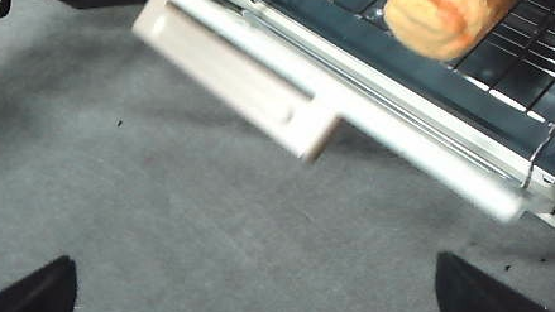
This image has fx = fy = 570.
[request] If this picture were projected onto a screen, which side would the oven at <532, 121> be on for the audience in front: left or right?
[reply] right
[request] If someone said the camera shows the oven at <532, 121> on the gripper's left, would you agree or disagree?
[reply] disagree
